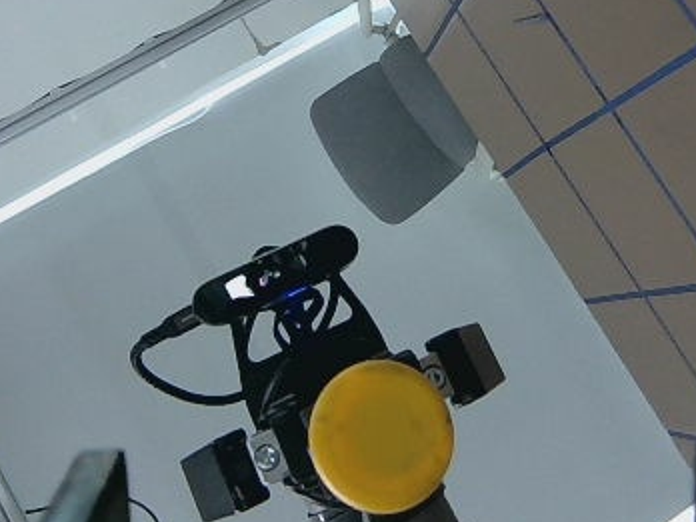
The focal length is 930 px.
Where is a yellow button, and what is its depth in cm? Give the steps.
Position in the image: (381, 431)
Edge pixels: (381, 361), (381, 513)
Apparent size = 513 - 361 = 152 px
Physical size: about 3.9 cm
Depth = focal length * physical size / apparent size = 930 * 3.9 / 152 = 23.9 cm
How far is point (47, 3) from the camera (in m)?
2.80
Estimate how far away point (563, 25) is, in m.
1.07
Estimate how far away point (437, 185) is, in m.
2.43
